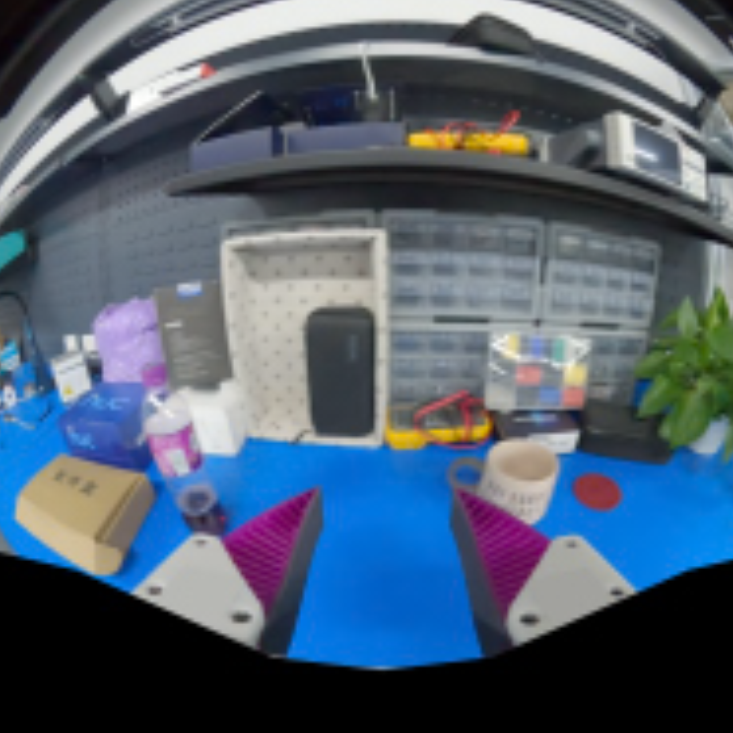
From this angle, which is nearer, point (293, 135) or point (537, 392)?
point (293, 135)

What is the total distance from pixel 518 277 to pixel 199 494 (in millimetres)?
574

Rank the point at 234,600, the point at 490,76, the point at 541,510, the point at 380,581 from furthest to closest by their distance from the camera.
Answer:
the point at 490,76 > the point at 541,510 > the point at 380,581 > the point at 234,600

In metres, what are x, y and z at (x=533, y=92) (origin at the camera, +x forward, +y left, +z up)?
(0.439, -0.316, 0.529)

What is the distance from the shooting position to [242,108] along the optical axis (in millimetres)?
392

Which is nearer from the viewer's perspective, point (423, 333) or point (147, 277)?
point (423, 333)

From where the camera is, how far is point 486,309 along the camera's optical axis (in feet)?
1.846

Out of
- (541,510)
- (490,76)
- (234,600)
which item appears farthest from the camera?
(490,76)

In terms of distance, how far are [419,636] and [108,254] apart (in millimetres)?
1130

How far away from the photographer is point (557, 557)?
8.3cm

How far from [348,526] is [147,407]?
0.286 metres

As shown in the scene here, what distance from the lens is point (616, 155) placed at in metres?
0.288

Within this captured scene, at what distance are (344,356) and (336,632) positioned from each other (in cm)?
38.1

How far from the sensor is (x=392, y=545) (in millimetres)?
384

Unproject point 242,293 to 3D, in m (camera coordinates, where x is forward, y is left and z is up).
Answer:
(0.540, 0.208, 0.120)

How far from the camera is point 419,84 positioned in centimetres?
49.8

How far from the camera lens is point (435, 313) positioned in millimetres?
576

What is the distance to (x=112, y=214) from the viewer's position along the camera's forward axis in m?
0.711

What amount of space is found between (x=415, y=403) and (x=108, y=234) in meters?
0.973

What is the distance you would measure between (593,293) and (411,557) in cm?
53.7

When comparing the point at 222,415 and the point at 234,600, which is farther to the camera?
the point at 222,415

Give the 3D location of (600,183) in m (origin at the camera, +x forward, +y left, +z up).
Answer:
(0.331, -0.312, 0.245)

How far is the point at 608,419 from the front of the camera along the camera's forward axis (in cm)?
47.5
